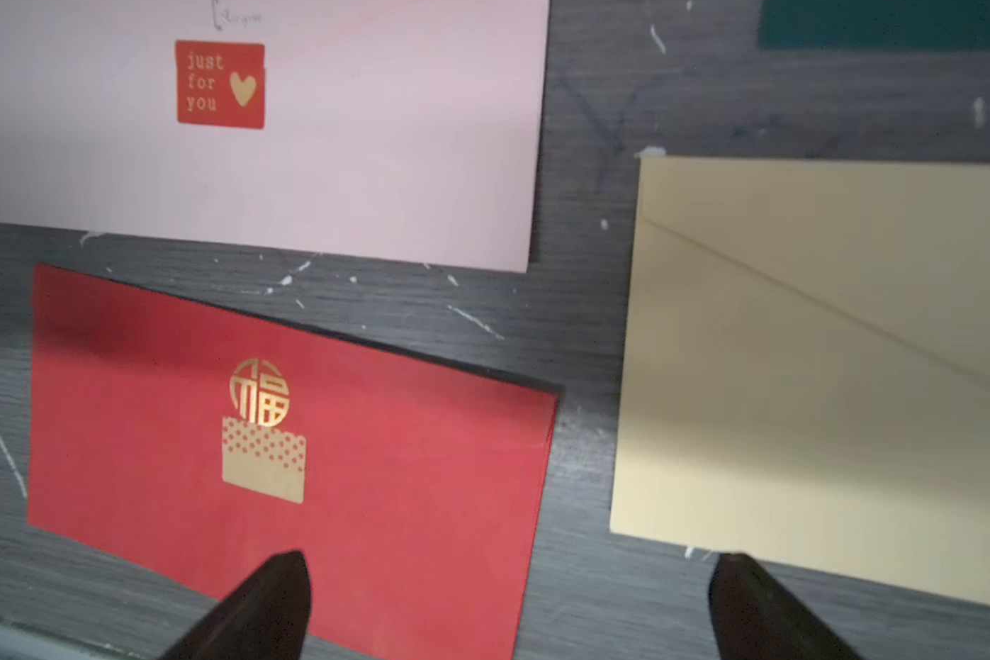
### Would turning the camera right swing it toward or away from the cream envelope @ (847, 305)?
toward

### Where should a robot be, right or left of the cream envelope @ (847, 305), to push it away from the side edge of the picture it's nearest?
right

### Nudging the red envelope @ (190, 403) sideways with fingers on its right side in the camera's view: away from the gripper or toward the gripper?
away from the gripper

